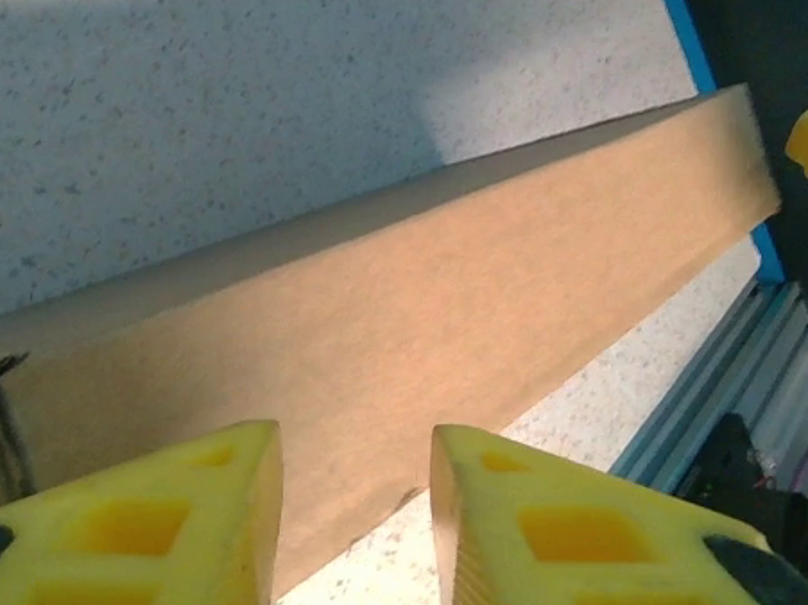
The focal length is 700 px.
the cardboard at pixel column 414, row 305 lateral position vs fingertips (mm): right 12
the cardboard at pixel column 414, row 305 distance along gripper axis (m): 0.047
